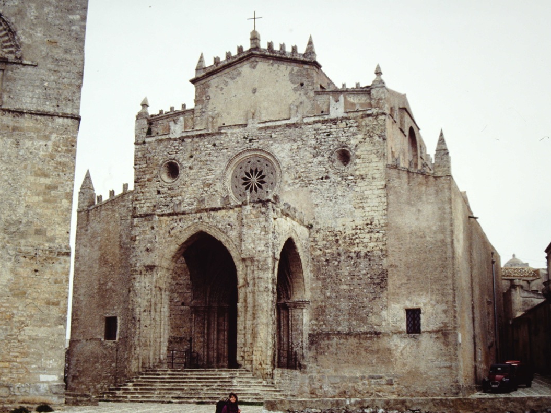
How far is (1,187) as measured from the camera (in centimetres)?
1531

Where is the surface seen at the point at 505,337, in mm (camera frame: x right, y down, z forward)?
(12679, 7187, 38882)

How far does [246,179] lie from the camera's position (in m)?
26.2

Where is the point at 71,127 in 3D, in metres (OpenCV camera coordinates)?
(-4.58, -1.77, 15.85)

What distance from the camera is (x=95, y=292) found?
27734 millimetres

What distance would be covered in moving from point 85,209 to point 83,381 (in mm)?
6942

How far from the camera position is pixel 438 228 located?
23.2m

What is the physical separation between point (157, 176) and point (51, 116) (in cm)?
1141

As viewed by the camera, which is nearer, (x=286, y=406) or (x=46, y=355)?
(x=286, y=406)

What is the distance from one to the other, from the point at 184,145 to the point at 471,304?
1222 centimetres

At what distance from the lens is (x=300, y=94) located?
86.5 feet

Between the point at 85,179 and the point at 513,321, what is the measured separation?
86.0ft

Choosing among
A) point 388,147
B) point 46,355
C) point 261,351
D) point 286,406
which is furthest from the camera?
point 388,147

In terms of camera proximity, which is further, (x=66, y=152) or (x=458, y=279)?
(x=458, y=279)

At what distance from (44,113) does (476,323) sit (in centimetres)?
1752

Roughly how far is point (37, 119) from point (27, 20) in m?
2.32

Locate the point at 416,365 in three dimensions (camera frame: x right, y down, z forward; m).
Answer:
(4.51, 5.08, 22.58)

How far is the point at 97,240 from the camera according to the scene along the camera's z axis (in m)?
28.3

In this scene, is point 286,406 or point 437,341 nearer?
point 286,406

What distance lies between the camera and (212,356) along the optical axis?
81.6 ft

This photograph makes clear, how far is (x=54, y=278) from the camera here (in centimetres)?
1521

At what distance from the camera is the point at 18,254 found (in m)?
15.1

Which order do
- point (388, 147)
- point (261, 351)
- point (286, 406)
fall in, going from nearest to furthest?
1. point (286, 406)
2. point (261, 351)
3. point (388, 147)
